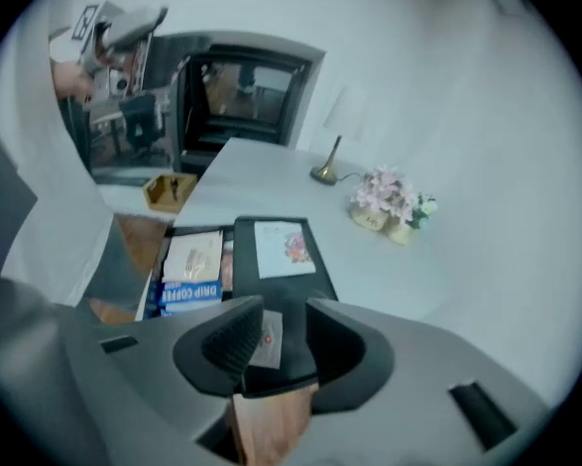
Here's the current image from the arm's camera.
What is the depth value of the flat black tray seen at 288,291? Give it in metres.
0.190 m
distance the beige packet seen at 192,260 and the flat black tray seen at 288,291
Give it in metres.
0.154 m
Now find how far the blue drip-coffee packet seen at 192,293 is from the spot at pixel 325,297. Give it in metres.
0.185 m
Does the beige packet seen at 192,260 sit beyond the 0.36 m mark from the camera?
No
